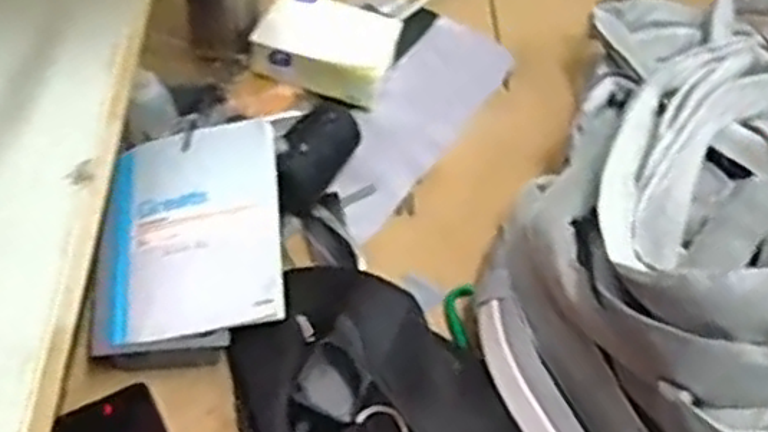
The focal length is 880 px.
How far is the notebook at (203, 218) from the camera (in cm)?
74.8
